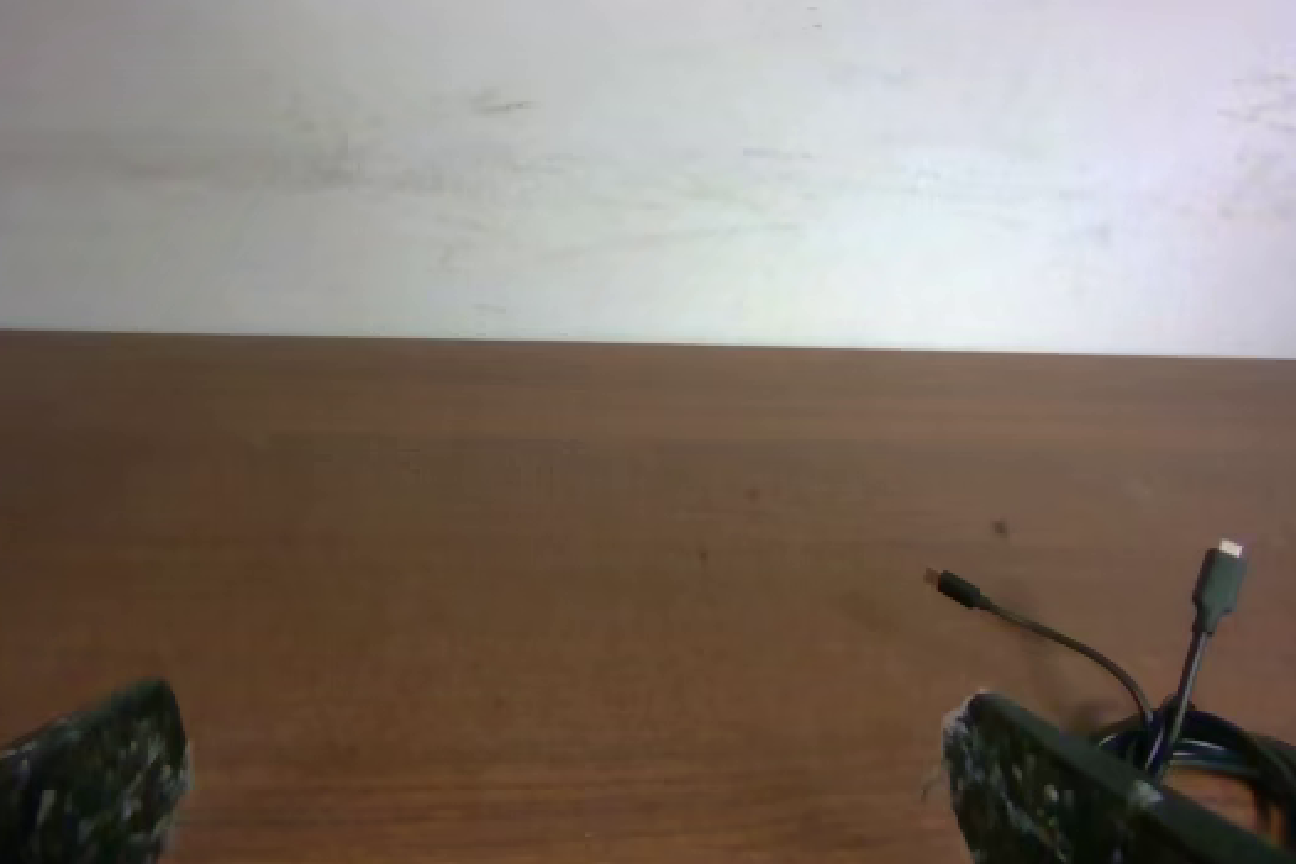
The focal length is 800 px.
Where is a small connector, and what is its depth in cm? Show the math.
Pixel: (1218, 583)
Endpoints: (1206, 633), (1229, 542)
Apparent span = sqrt((1229 - 1206)^2 + (633 - 542)^2) = 94 px
Actual span ≈ 3.7 cm
Depth = focal length * actual span / apparent span = 800 * 3.7 / 94 = 31.5 cm
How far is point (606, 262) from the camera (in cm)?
60.0
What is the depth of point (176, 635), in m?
0.337
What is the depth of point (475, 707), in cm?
31.0
